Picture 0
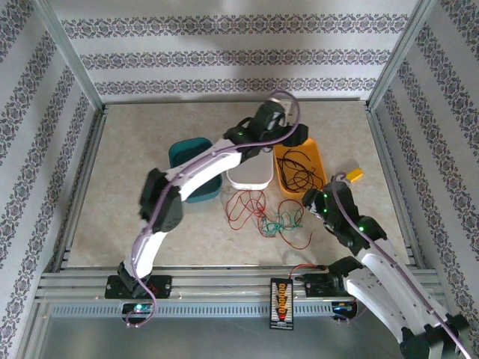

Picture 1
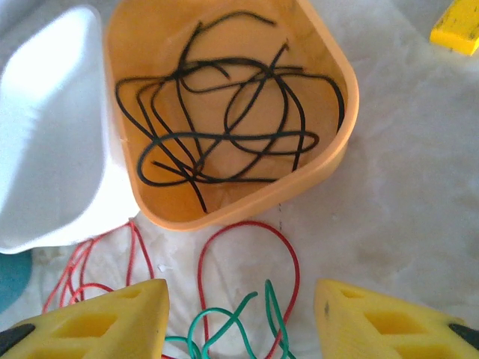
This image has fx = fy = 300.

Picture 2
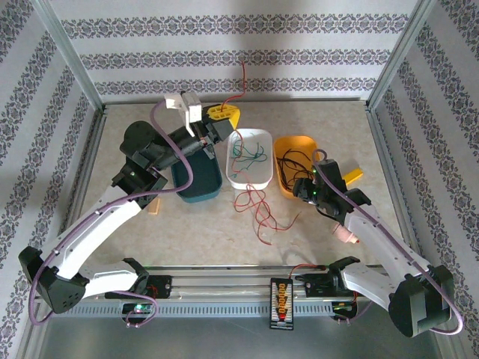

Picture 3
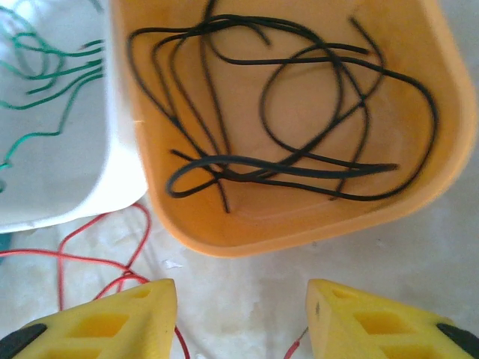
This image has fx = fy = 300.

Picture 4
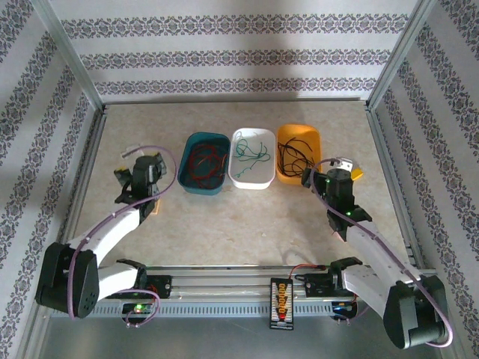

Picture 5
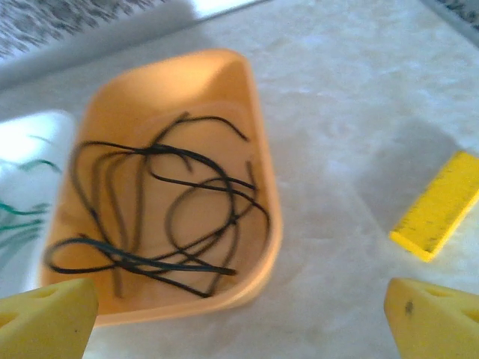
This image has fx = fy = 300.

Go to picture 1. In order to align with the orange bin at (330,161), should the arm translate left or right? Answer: right
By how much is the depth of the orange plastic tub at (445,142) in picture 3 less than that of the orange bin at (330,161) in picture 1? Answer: 1.2 inches
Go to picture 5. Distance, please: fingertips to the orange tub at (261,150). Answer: approximately 5.0 inches
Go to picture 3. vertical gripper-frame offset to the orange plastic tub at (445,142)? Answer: 1.3 inches up
